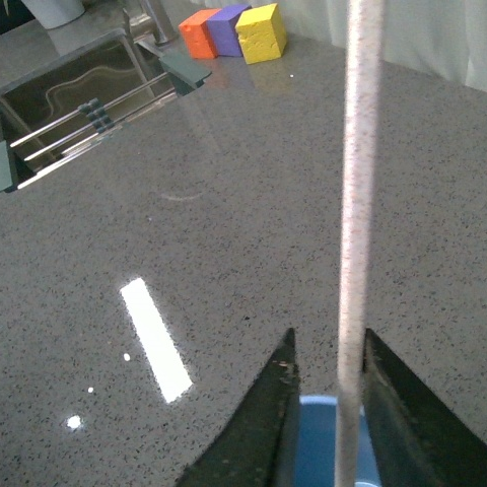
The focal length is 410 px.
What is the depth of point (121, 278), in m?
0.39
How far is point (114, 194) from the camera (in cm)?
50.6
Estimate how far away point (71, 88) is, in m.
0.97
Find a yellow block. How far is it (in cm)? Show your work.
Position in the image: (261, 29)
Opposite edges: (239, 40), (284, 28)
Apparent size = √((284 − 239)² + (40 − 28)²) = 47 px
Physical size ≈ 7.4 cm
Distance = focal length × physical size / apparent size = 410 × 7.4 / 47 = 64.6 cm
